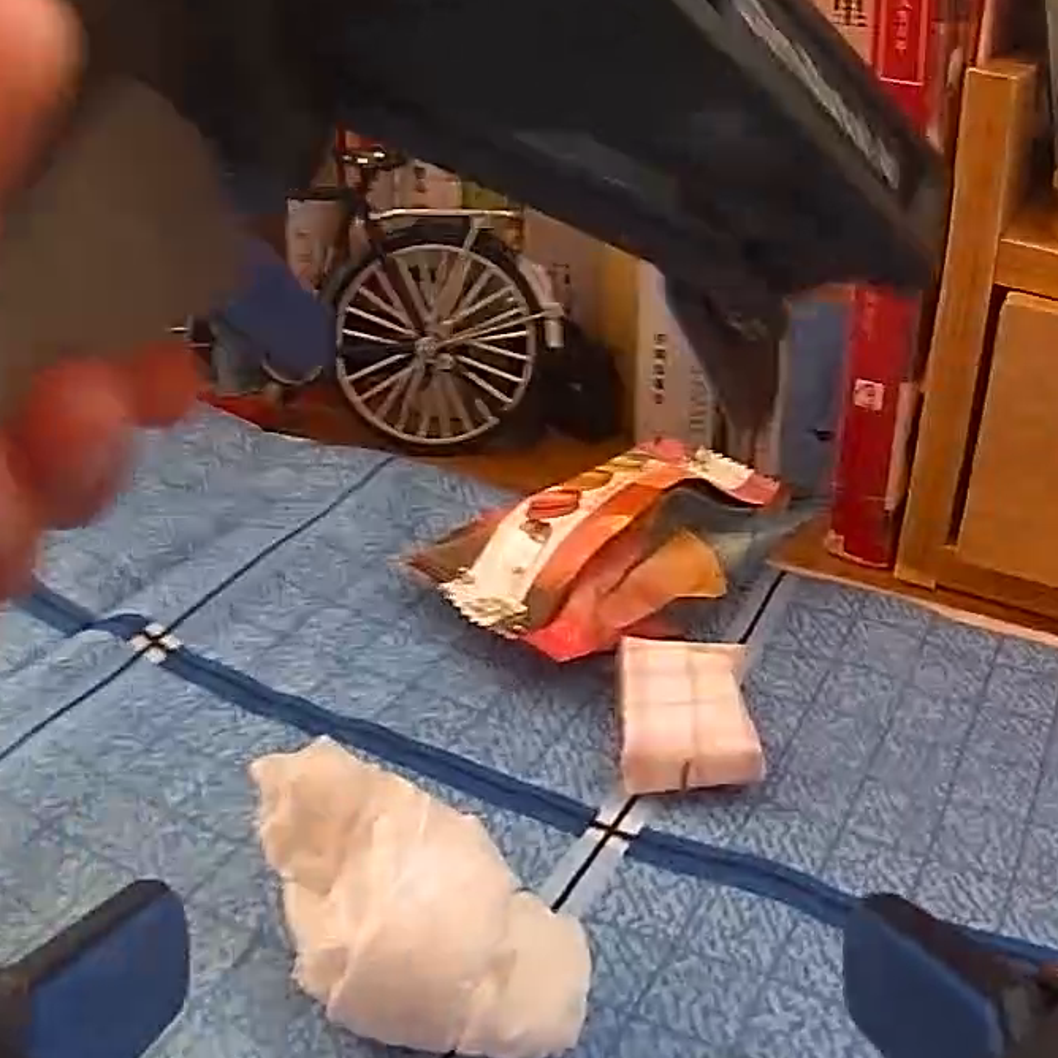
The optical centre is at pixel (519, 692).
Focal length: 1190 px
Input: pos of the wrapper relative to cam, x right, y down, z forward, in centimeters
Output: [1.7, -1.4, 25.2]
Input: Determine the 3D coordinates of the packet in the camera frame, defined as x right, y down, z forward, and express them in centimeters.
Output: [3.1, 1.9, 22.5]
Input: Where in 3D space is the crumpled white tissue, relative to the camera? Use the camera axes x right, y down, z forward and give the answer in centimeters.
Output: [-1.5, 4.2, 16.6]
